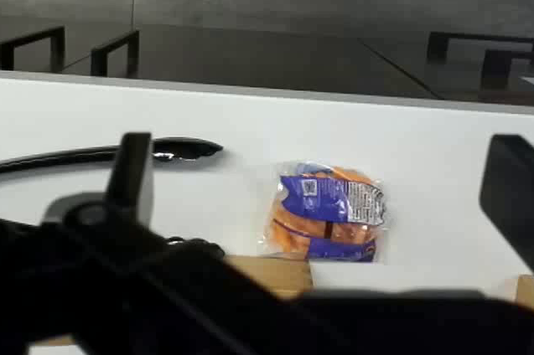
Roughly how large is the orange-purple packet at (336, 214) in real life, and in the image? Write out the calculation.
Physical size ≈ 9.7 cm
Endpoints: (274, 201), (383, 225)
Size in pixels = √((383 − 274)² + (225 − 201)²) = 112 px
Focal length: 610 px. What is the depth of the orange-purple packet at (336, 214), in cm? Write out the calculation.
Depth = focal length × physical size ÷ size in pixels = 610 × 9.7 ÷ 112 = 52.8 cm
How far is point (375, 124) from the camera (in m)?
0.532
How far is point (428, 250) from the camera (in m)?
0.548
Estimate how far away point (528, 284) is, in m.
0.543
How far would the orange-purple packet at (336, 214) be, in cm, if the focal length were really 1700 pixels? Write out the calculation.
Depth = focal length × physical size ÷ size in pixels = 1700 × 9.7 ÷ 112 = 147.2 cm
